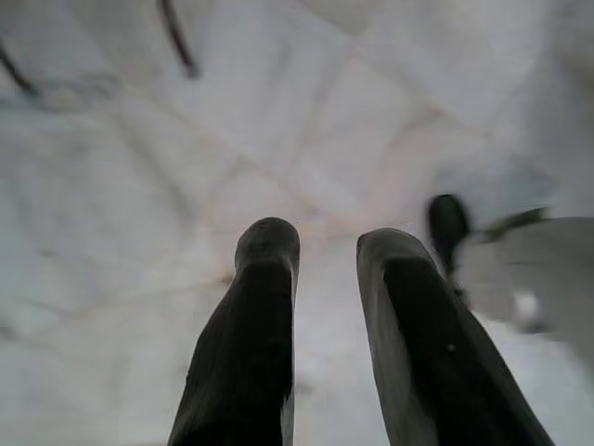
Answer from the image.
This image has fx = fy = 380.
I want to know how far pixel [329, 90] is from the camera.
1. 360mm
2. 2261mm
3. 665mm
4. 1226mm
Answer: 3
Please identify which of pixel [83, 171] and pixel [359, 224] is nearest the camera.
1. pixel [83, 171]
2. pixel [359, 224]
Answer: 2
How far back from the lens is pixel [139, 50]?
1. 374mm
2. 802mm
Answer: 2
I want to know how far pixel [21, 17] is from the camera.
1. 3972mm
2. 868mm
3. 8497mm
4. 1856mm
Answer: 2
Let me know the depth of pixel [41, 384].
1. 418mm
2. 1885mm
3. 4003mm
4. 887mm
Answer: 4
Give an estimate of the distance between pixel [41, 384] and pixel [21, 17].
1. 1808mm
2. 1247mm
3. 2621mm
4. 860mm
Answer: 4
Measure pixel [160, 211] to pixel [359, 224], straight line.
1. 192mm
2. 422mm
Answer: 2
Let me know the depth of pixel [160, 211].
1. 793mm
2. 423mm
Answer: 1
